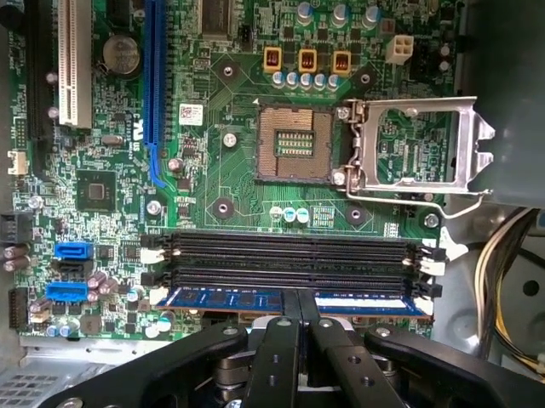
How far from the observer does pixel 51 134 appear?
181 mm

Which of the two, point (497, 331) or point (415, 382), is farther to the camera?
point (497, 331)

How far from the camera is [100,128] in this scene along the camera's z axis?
184 millimetres

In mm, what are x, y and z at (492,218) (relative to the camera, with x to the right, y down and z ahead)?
(128, 6, 195)

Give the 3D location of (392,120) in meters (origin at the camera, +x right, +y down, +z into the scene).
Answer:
(0.066, -0.048, 0.184)

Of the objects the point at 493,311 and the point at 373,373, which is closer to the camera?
the point at 373,373

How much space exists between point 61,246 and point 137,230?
4.2 cm

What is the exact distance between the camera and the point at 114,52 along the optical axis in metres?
0.17

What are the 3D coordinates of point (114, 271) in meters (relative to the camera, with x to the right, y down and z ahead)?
(-0.091, 0.037, 0.192)

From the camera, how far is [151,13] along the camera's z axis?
0.568 feet

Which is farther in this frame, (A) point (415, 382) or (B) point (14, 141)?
(B) point (14, 141)

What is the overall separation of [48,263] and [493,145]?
245 millimetres

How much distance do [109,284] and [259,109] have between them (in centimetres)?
12.8

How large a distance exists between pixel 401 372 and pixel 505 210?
0.443 ft

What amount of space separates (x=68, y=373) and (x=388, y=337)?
18.7 centimetres

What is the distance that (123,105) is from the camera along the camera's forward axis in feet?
0.60

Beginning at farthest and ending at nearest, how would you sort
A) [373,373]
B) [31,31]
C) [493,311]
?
[493,311] → [31,31] → [373,373]

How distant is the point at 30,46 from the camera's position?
17.4cm

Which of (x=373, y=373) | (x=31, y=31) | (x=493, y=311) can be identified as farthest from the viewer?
(x=493, y=311)

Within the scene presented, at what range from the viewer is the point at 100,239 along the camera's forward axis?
191 mm

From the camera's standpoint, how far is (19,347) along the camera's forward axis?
20.2 cm

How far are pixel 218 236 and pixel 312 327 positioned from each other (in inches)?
3.36

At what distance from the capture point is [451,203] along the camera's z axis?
0.653 ft
